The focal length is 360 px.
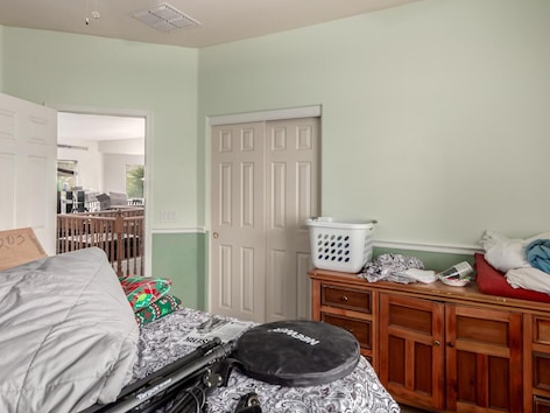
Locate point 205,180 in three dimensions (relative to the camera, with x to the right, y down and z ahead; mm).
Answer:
(-693, -259, 3609)

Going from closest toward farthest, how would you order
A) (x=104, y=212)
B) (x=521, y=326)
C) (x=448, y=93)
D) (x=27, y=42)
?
(x=521, y=326), (x=448, y=93), (x=27, y=42), (x=104, y=212)

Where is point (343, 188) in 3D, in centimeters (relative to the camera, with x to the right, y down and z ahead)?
(55, -14, 290)

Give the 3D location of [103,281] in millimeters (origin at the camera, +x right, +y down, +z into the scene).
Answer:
(-575, 253, 1201)

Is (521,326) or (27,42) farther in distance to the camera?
(27,42)

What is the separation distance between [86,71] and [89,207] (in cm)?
688

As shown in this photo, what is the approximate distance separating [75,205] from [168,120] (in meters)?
6.43

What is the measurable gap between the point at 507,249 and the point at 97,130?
8.73 metres

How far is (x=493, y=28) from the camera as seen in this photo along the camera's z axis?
2425 millimetres

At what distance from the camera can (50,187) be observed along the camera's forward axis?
3.24 meters

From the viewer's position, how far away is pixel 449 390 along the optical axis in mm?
2031

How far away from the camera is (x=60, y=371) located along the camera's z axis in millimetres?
810

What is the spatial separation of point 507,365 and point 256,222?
2.17 m

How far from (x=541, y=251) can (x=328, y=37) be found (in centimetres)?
219

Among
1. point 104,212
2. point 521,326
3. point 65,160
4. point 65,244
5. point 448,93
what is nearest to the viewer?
point 521,326

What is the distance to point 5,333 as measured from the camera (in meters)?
0.89

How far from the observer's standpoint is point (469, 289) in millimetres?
2073

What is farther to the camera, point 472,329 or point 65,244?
point 65,244

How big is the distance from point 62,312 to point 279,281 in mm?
2408

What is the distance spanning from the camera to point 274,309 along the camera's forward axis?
3.29 meters

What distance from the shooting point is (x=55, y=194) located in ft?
10.7

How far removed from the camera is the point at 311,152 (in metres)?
3.13

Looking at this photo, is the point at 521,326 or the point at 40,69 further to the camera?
the point at 40,69
